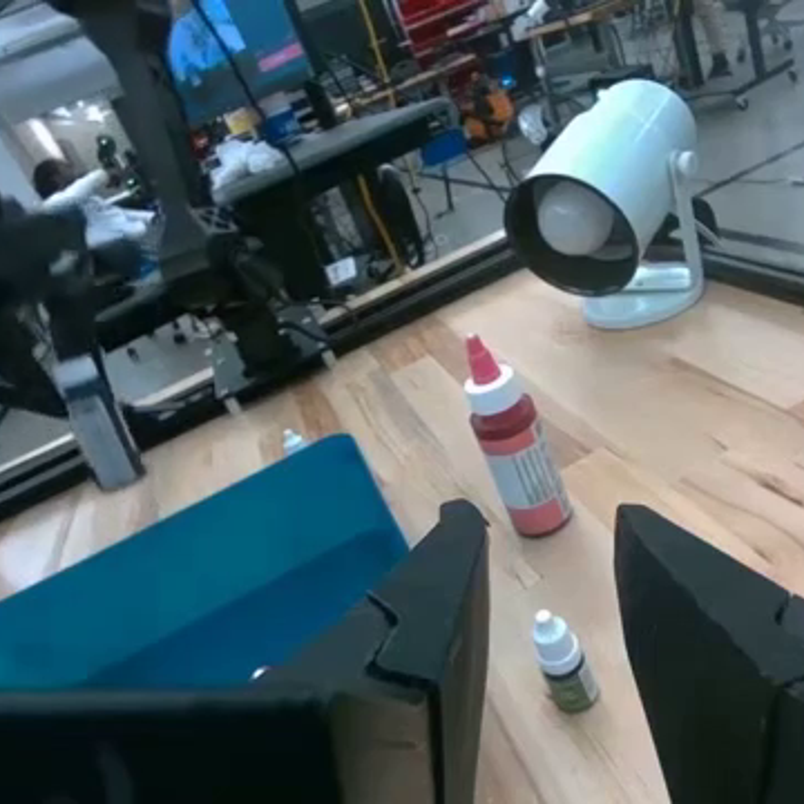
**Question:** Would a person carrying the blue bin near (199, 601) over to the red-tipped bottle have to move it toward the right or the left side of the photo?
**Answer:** right

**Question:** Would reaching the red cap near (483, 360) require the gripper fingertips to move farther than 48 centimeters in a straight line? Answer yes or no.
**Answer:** no

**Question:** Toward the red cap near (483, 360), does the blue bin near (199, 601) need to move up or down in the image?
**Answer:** up

